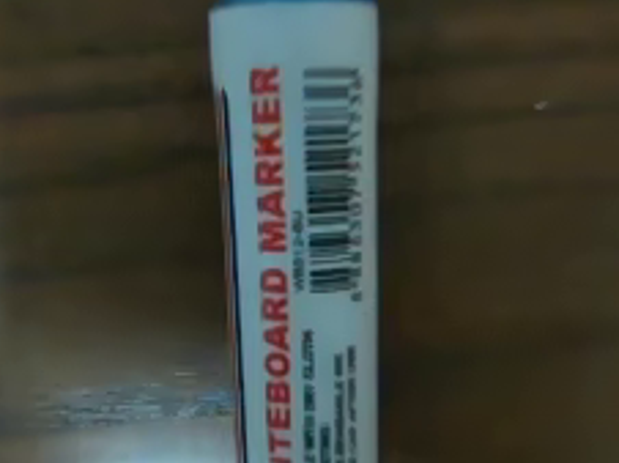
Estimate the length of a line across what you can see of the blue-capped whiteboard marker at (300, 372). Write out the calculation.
Physical size ≈ 1.4 cm
Edges: (238, 373), (375, 372)
Size in the image = sqrt((375 - 238)^2 + (373 - 372)^2) = 137 px
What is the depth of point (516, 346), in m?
0.101
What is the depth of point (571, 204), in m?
0.097
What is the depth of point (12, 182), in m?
0.098
